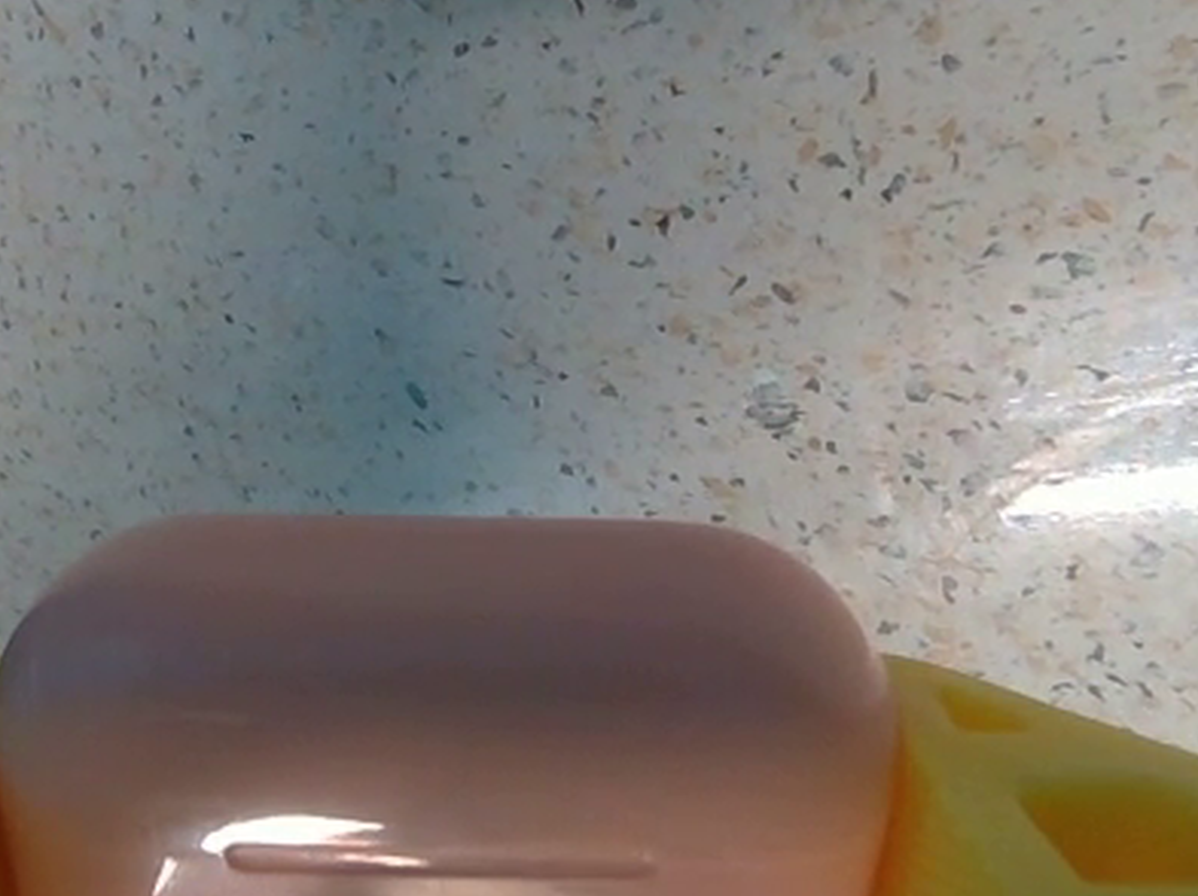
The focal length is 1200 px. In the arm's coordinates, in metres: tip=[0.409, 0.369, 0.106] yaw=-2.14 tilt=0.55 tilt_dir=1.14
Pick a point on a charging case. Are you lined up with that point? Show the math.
Charging case: at (437, 684)
Where the gripper would land: (445, 726)
Error right in the image ~ 0.006 m
Error up in the image ~ 0.019 m
Image right, in the arm's axes = (cos(yaw), sin(yaw)) = (cos(-2.14), sin(-2.14)) = (-0.539, -0.842)
Image up, in the arm's axes = (-sin(yaw), cos(yaw)) = (0.842, -0.539)
Move = error right * image right + error up * image up = 0.006 * (-0.539, -0.842) + 0.019 * (0.842, -0.539) = (0.013, -0.015) m
New position = tip + move = (0.409, 0.369) + (0.013, -0.015) = (0.422, 0.354) m
Distance to move = sqrt(0.013**2 + (-0.015)**2) = 0.01985 m
Lined up (within 0.02 m)? 0.01985 < 0.02, so yes
